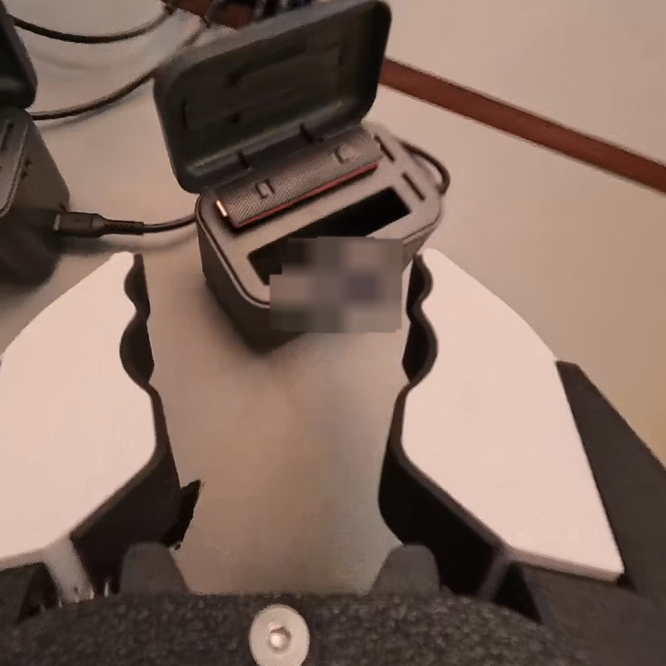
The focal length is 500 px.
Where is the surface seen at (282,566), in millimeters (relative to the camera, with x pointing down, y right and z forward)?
(76, -18, 174)

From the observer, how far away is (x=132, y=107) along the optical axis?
0.215 metres

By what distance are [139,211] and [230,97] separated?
3.28 inches

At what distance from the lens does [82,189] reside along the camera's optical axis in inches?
7.84

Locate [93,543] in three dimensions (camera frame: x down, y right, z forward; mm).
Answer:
(27, -31, 64)

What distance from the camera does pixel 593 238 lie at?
9.39 inches

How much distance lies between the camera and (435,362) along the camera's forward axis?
9.2 centimetres

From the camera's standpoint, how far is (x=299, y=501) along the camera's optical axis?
18.1 cm

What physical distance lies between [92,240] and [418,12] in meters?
0.212

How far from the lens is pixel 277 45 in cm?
13.1

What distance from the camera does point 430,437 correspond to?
7.9 centimetres

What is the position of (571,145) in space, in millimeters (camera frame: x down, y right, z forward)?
(-94, 116, 254)

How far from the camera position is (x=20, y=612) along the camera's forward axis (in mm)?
55

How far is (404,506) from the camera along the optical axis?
0.076m
